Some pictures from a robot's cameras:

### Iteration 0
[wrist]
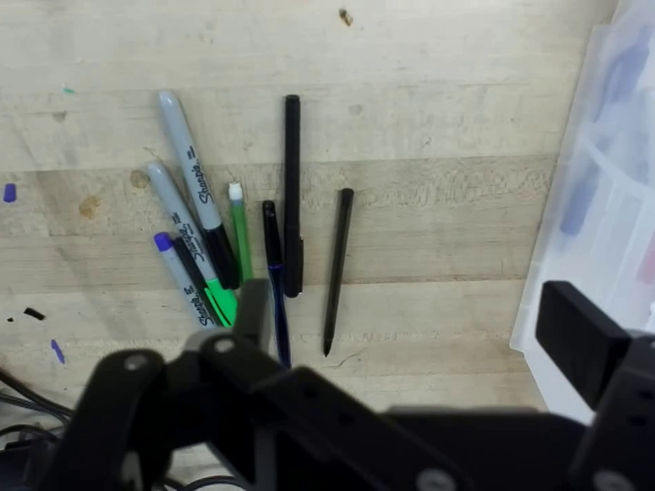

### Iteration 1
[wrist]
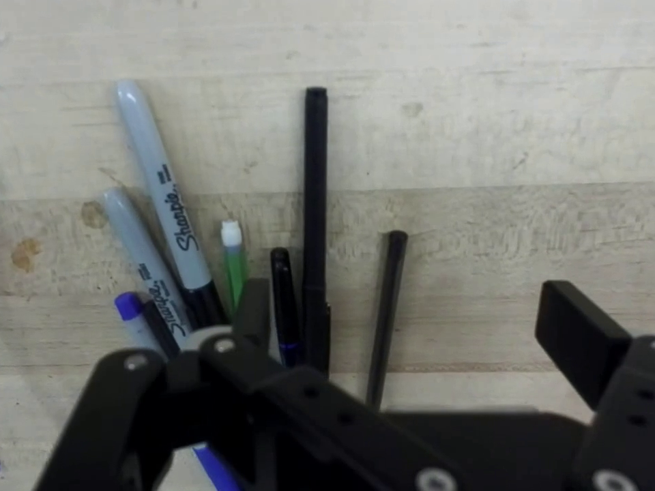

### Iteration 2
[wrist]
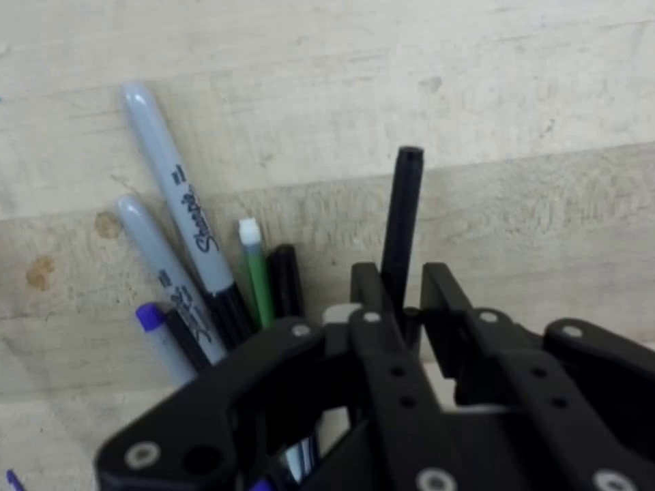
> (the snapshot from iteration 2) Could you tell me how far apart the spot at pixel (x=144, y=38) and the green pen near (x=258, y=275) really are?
9.7 centimetres
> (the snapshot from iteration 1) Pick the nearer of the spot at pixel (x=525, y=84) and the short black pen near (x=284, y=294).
the spot at pixel (x=525, y=84)
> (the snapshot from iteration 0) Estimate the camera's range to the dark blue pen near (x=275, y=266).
32.7 centimetres
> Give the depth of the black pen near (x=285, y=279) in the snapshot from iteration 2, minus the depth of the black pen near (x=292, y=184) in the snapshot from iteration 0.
-9.8 centimetres
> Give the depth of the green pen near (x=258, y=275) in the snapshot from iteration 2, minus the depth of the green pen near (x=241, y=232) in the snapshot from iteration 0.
-11.2 centimetres
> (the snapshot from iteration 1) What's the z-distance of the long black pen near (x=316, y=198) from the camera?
19.8 centimetres
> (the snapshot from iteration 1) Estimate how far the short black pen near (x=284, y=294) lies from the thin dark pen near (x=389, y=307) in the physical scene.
4.6 centimetres
